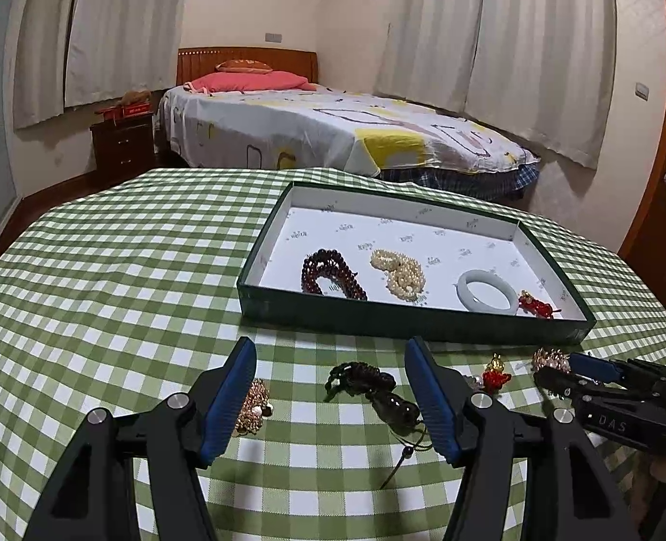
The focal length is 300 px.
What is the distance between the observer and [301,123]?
2.111 ft

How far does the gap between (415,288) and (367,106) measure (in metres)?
1.14

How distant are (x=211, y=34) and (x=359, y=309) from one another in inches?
104.38

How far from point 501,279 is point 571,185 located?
1.59 m

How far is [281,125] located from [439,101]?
56.18 inches

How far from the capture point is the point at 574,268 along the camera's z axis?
0.36 metres

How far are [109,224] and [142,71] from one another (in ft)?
6.96

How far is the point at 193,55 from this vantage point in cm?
166.8

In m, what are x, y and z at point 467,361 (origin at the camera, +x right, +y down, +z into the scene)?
(0.104, 0.070, 0.204)

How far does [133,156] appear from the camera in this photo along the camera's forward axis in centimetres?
158.3

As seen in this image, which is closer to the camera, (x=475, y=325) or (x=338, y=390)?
(x=338, y=390)

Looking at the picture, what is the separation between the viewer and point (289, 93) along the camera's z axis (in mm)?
1516

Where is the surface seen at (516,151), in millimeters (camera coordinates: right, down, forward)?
(931, -599, 1202)

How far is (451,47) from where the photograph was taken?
1.37m

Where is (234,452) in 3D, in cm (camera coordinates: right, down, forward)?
(-5.4, 10.1, 13.5)

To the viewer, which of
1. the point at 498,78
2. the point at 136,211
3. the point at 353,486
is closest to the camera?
the point at 353,486

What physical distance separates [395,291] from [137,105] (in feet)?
7.02

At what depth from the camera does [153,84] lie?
157.3 cm

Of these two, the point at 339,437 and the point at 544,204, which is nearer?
the point at 339,437

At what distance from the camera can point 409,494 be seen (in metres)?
0.12

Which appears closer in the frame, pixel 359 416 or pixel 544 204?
pixel 359 416

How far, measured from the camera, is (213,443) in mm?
66

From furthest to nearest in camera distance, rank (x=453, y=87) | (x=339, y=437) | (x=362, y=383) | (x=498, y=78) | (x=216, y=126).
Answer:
1. (x=453, y=87)
2. (x=498, y=78)
3. (x=216, y=126)
4. (x=362, y=383)
5. (x=339, y=437)
